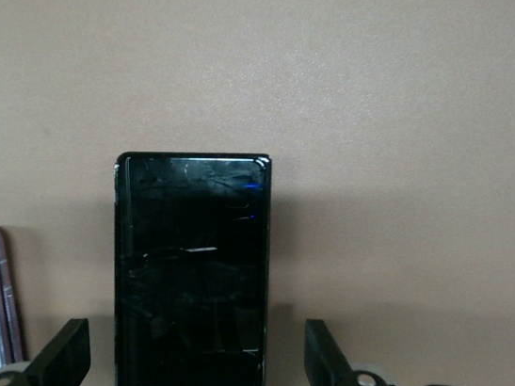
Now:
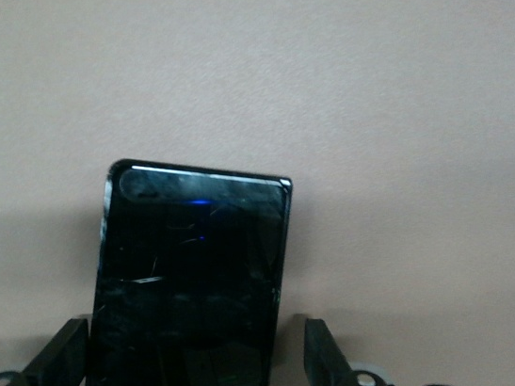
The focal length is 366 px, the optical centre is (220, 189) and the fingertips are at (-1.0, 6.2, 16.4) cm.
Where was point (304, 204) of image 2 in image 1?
[310, 196]
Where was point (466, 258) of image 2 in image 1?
[468, 252]
